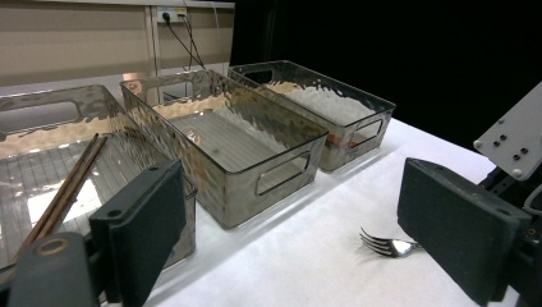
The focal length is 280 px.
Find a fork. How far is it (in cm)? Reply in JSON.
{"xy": [391, 247], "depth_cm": 28.9}
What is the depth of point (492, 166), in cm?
46.0
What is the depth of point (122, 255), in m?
0.064
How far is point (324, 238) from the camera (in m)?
0.295
